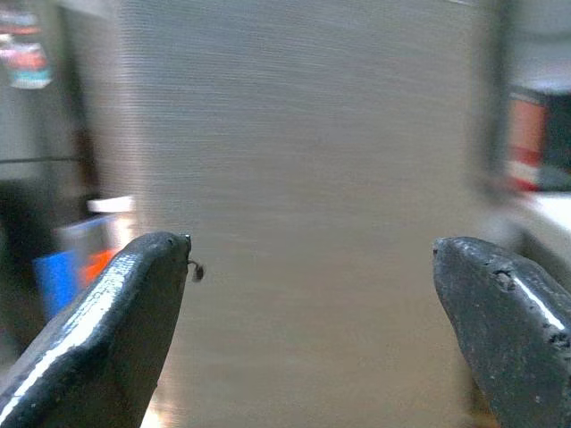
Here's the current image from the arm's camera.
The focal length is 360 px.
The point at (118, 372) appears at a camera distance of 6.2 cm.
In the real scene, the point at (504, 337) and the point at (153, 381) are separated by 7.1 cm, point to point.
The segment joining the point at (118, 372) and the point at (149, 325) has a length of 1.2 cm.
